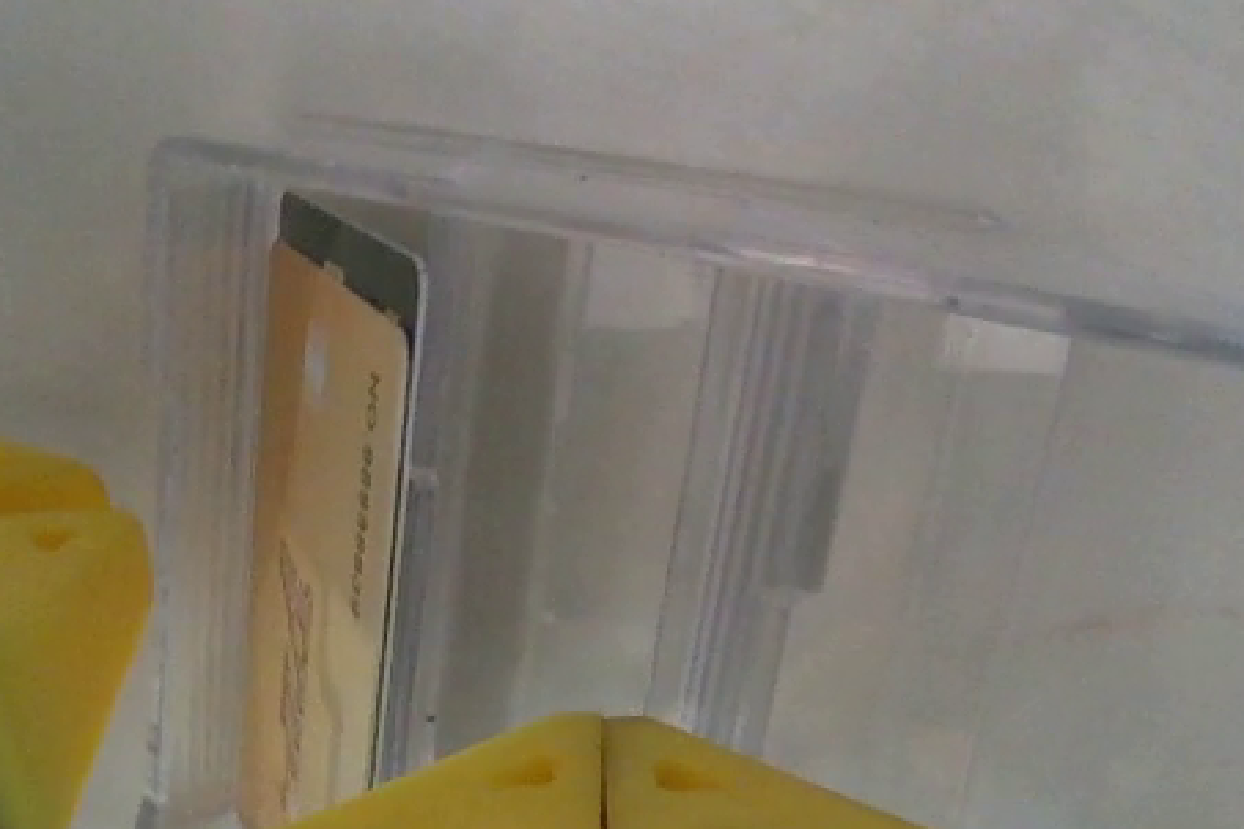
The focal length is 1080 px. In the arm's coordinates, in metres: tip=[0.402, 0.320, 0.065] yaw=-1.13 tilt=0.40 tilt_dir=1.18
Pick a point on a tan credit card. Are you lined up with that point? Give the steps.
Tan credit card: pixel (344, 292)
Where the gripper would land: (708, 581)
Error right in the image: about -0.045 m
Error up in the image: about 0.037 m
Image right, in the arm's axes = (cos(yaw), sin(yaw)) = (cos(-1.13), sin(-1.13)) = (0.427, -0.904)
Image up, in the arm's axes = (-sin(yaw), cos(yaw)) = (0.904, 0.427)
Move = error right * image right + error up * image up = -0.045 * (0.427, -0.904) + 0.037 * (0.904, 0.427) = (0.014, 0.056) m
Target = tip + move = (0.402, 0.320) + (0.014, 0.056) = (0.416, 0.376) m
Distance to move = sqrt(0.014^2 + 0.056^2) = 0.058 m
Lined up (within 0.02 m)? 0.058 >= 0.02, so no
